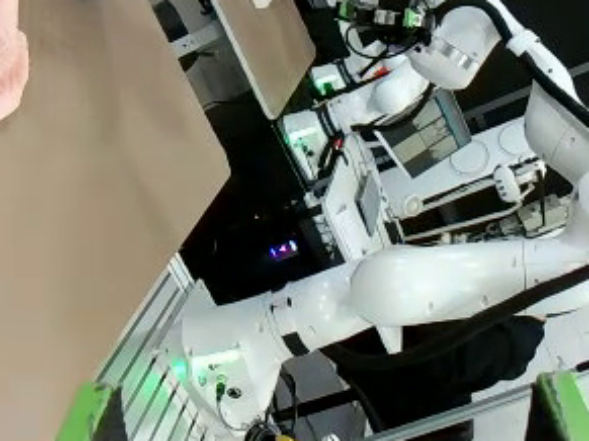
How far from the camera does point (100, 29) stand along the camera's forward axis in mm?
945

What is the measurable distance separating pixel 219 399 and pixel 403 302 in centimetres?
32.5

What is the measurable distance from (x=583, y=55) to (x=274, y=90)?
3.164 metres

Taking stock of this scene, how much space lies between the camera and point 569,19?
444.4 centimetres

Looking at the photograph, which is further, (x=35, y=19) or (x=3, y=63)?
(x=35, y=19)

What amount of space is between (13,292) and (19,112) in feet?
0.660

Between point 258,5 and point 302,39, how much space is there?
509mm

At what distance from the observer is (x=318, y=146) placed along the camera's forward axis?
221.1 cm

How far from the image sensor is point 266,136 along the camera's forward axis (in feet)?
6.970

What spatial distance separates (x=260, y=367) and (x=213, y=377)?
0.240 feet

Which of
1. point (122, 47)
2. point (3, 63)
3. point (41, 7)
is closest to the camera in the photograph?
point (3, 63)

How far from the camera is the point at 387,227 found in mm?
2927

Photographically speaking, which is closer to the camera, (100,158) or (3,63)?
(3,63)

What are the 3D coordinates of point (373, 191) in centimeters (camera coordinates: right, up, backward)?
(30.4, 11.3, -281.9)

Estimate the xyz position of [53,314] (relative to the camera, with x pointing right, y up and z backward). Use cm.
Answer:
(-22.2, -8.7, -64.8)

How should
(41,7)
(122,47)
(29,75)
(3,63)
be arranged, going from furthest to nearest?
(122,47)
(41,7)
(29,75)
(3,63)

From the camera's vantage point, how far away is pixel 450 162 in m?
3.200

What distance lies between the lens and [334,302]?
3.513 feet

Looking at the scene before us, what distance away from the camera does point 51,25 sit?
0.823m

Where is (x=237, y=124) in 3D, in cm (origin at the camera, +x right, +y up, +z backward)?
(-17.0, 28.6, -217.7)

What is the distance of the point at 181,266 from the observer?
4.079 feet

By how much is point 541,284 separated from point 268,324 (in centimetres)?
40.4
